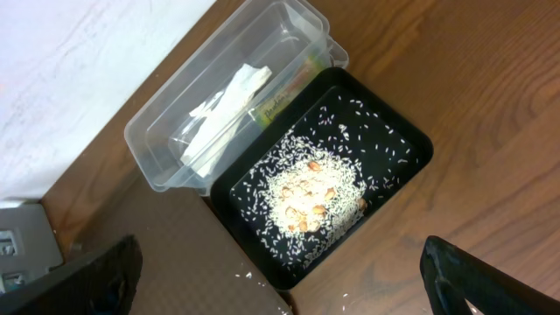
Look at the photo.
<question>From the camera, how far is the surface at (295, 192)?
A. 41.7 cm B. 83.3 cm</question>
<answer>A</answer>
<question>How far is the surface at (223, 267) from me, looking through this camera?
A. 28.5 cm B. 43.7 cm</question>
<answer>B</answer>
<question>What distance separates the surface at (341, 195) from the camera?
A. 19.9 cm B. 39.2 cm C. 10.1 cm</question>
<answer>B</answer>
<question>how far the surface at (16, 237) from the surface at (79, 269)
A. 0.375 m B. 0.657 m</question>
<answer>B</answer>
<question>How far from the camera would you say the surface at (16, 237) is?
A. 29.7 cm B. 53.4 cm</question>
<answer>B</answer>
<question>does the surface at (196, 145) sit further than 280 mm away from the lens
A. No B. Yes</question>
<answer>B</answer>
